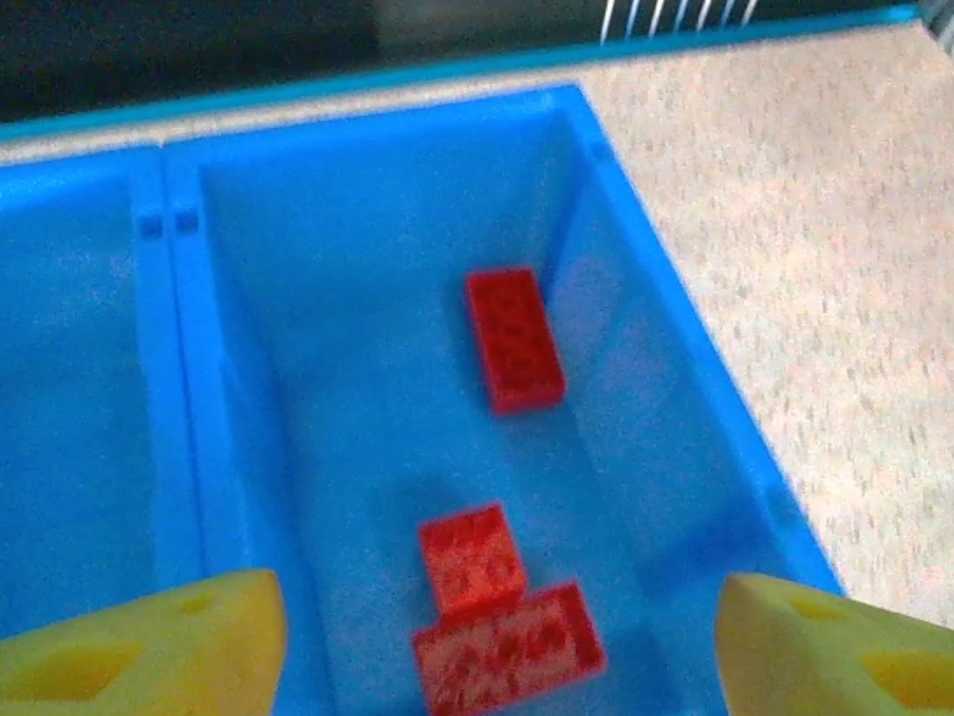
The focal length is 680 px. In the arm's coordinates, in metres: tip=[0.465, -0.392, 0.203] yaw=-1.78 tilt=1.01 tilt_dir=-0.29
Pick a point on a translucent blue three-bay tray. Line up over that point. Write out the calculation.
Translucent blue three-bay tray: at (175, 380)
Where the gripper would land: (442, 702)
Gap right in the picture ≈ -0.080 m
Gap up in the picture ≈ 0.071 m
Picture right, in the arm's axes = (cos(yaw), sin(yaw)) = (cos(-1.78), sin(-1.78)) = (-0.208, -0.978)
Picture up, in the arm's axes = (-sin(yaw), cos(yaw)) = (0.978, -0.208)
Move = gap right × picture right + gap up × picture up = -0.080 × (-0.208, -0.978) + 0.071 × (0.978, -0.208) = (0.086, 0.063) m
Goal = tip + move = (0.465, -0.392) + (0.086, 0.063) = (0.551, -0.329) m
Length of the move = √(0.086² + 0.063²) = 0.107 m
Lined up to begin with (within 0.02 m)? 0.107 ≥ 0.02, so no
